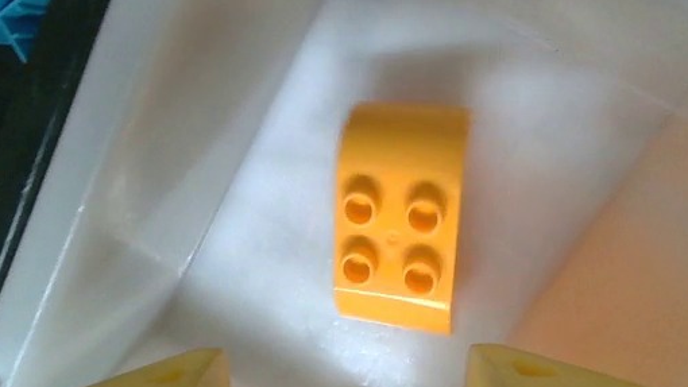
**Question:** To grasp the yellow lego at pixel (401, 150), what opening width is needed? Measure in inches. Leave out the unit.
**Answer:** 1.2

**Question:** The yellow lego at pixel (401, 150) length? Measure in inches. Leave out the unit.
**Answer:** 2.3

